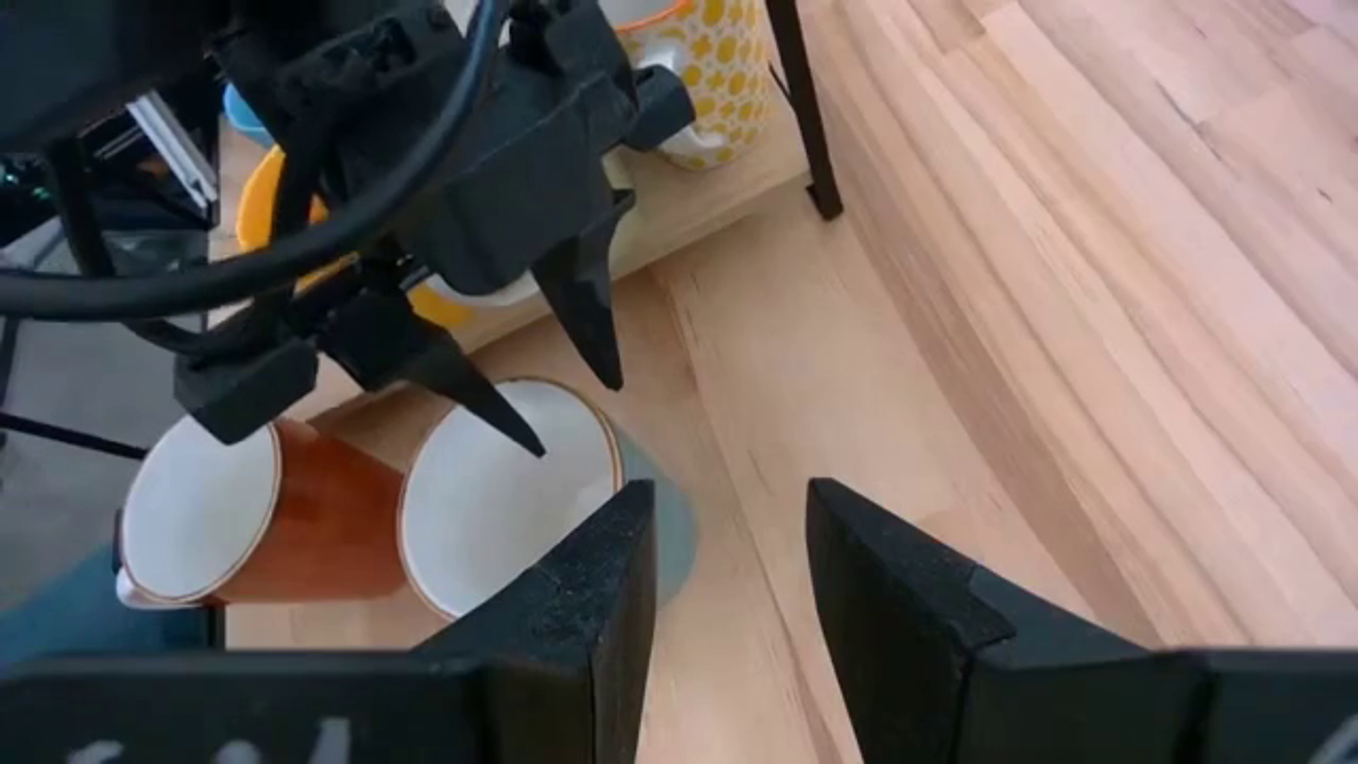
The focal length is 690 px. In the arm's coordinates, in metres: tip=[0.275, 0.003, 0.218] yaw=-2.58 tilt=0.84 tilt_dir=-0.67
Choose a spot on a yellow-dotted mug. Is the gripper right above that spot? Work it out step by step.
Yellow-dotted mug: pixel (694, 39)
Where the gripper would land: (877, 626)
Offset right in the picture ≈ -0.033 m
Offset up in the picture ≈ 0.217 m
Picture right, in the arm's axes = (cos(yaw), sin(yaw)) = (cos(-2.58), sin(-2.58)) = (-0.846, -0.533)
Picture up, in the arm's axes = (-sin(yaw), cos(yaw)) = (0.533, -0.846)
Move = offset right * picture right + offset up * picture up = -0.033 * (-0.846, -0.533) + 0.217 * (0.533, -0.846) = (0.144, -0.166) m
Target = tip + move = (0.275, 0.003) + (0.144, -0.166) = (0.419, -0.163) m
Distance to move = sqrt(0.144^2 + (-0.166)^2) = 0.220 m
Lined up (within 0.02 m)? 0.220 >= 0.02, so no
